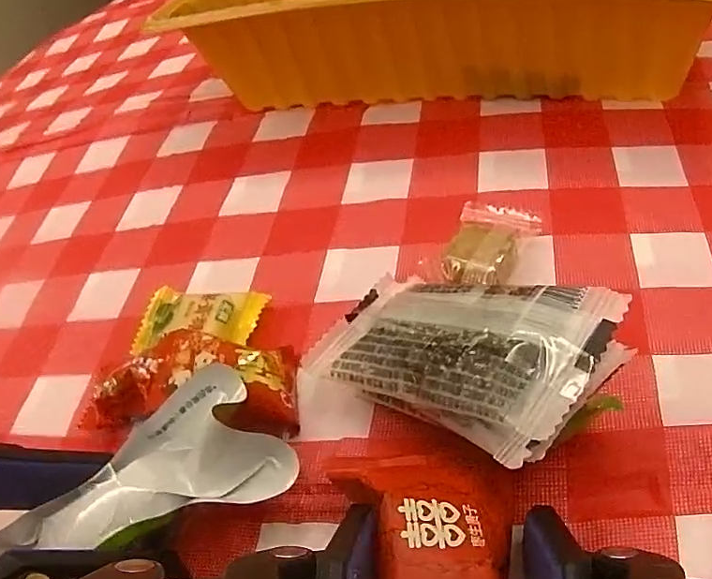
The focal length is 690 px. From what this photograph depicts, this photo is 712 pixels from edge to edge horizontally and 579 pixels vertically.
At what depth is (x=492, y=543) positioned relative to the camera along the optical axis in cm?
12.4

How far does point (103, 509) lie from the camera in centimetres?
16.9

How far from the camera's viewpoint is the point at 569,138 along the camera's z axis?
10.96 inches

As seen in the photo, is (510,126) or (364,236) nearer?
(364,236)

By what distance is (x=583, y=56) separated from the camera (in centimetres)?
27.4

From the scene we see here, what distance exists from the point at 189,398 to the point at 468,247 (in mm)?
102

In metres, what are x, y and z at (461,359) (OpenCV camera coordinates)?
(0.025, 0.017, 0.166)

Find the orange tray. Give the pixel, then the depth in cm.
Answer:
(452, 36), 28.2 cm

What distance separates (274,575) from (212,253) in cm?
20.1

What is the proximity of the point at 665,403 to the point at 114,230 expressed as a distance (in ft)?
0.796

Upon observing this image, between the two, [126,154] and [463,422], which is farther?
[126,154]

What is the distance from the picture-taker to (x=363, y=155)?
30.2cm

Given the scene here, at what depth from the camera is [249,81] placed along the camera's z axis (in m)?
0.332

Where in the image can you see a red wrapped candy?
(448, 537)

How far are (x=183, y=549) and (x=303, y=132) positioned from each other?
0.681 feet

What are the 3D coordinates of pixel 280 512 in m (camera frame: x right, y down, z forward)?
(-0.021, 0.060, 0.183)

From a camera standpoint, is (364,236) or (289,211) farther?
(289,211)

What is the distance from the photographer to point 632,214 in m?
0.238

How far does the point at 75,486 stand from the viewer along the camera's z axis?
0.178 metres
